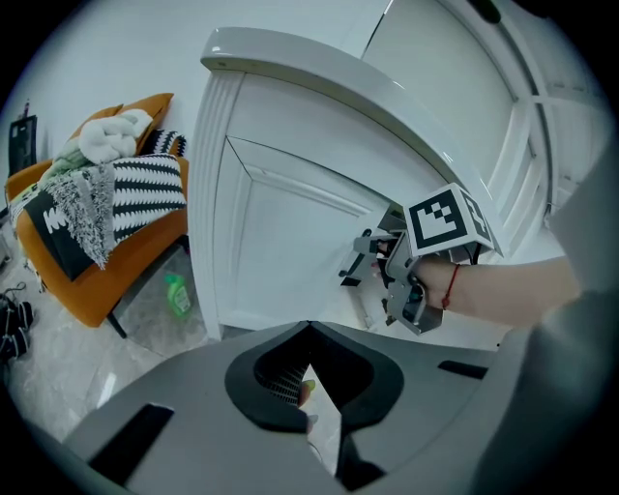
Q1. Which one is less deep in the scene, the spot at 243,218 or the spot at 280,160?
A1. the spot at 280,160

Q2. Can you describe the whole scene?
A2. This is a fisheye view of a bright room with white walls and a shiny pale floor. A white panelled piece of furniture fills the middle, with an orange seat covered in patterned fabrics to its left. On the right, an arm with a red string bracelet reaches in beside a gripping device, while another gripper's jaws show at the bottom.

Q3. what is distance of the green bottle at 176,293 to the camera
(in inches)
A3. 16.2 in

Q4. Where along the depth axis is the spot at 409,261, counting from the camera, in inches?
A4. 5.3 in

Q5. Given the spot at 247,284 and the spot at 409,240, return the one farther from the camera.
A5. the spot at 247,284

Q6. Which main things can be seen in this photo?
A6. A white cabinet, an orange seat with cushions and throws, a green bottle on the floor, and a hand-held gripper with a black-and-white marker.

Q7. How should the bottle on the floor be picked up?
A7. Grip its sides and keep it upright.

